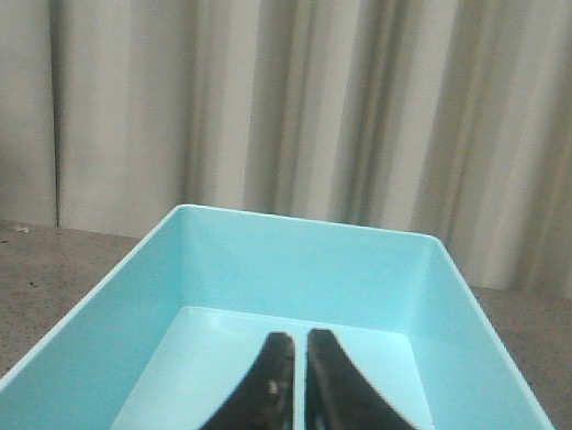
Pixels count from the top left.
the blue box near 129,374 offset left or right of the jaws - Left: 11.7 cm.
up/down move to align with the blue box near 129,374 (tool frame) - Down: 15.1 cm.
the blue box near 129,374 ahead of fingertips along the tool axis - 23.2 cm.
